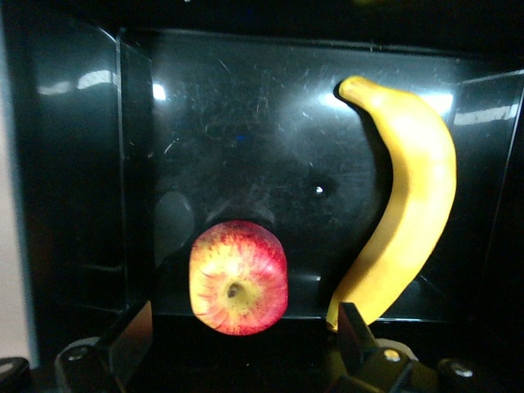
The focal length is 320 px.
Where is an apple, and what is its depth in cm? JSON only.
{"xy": [237, 276], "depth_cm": 18.9}
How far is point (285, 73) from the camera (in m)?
0.225
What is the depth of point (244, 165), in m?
0.238
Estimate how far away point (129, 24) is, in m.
0.210
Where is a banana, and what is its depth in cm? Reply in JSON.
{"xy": [406, 197], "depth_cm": 21.6}
